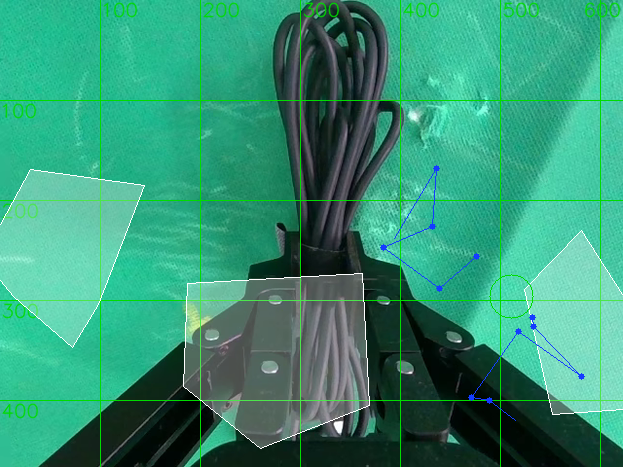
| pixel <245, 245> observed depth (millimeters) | 175 |
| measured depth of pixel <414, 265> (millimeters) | 177 |
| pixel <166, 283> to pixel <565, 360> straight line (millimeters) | 177 |
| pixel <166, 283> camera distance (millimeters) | 178 |
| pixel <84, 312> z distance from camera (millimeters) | 180 |
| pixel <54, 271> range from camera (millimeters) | 176 |
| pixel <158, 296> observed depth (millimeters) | 179 |
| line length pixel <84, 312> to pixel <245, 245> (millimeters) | 77 |
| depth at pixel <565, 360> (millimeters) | 188 |
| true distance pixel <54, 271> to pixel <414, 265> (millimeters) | 152 |
